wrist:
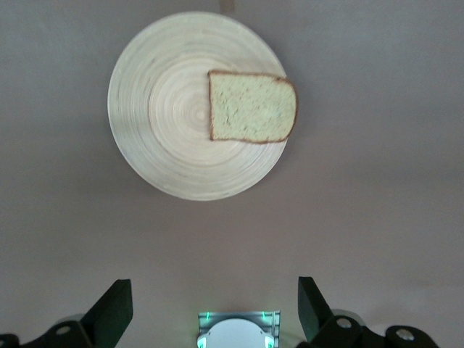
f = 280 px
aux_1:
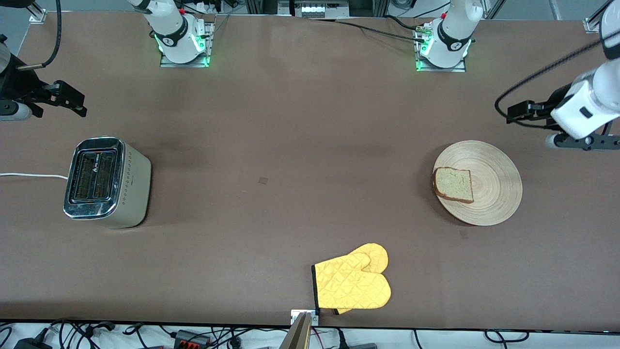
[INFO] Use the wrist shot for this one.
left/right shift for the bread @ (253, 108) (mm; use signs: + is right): +40
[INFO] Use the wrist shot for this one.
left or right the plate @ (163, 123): left
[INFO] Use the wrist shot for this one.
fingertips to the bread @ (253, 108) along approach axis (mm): 299
